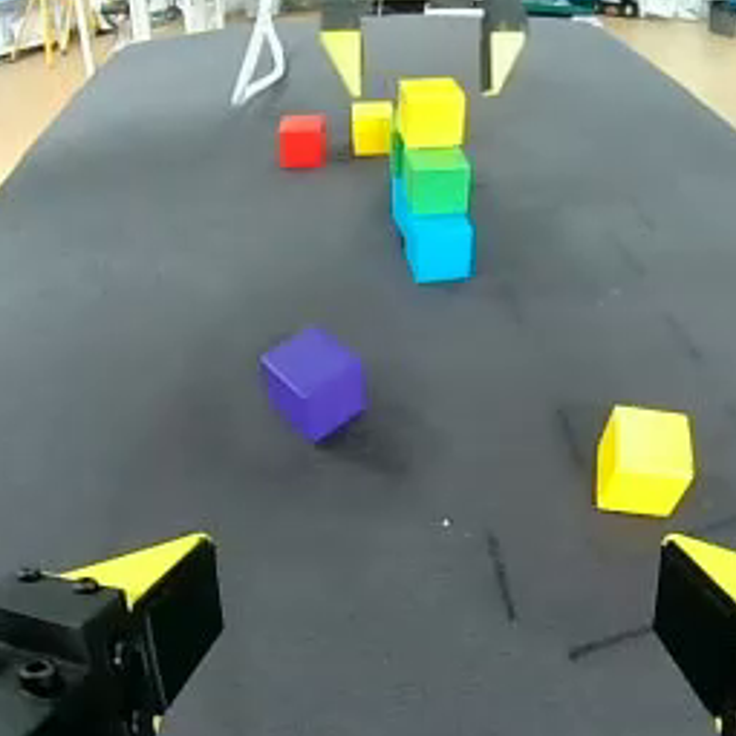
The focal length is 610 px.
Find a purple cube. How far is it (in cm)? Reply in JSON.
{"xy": [310, 382], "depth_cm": 22.6}
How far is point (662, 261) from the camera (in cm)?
35.1
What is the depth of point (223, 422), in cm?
24.4
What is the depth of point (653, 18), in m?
3.817
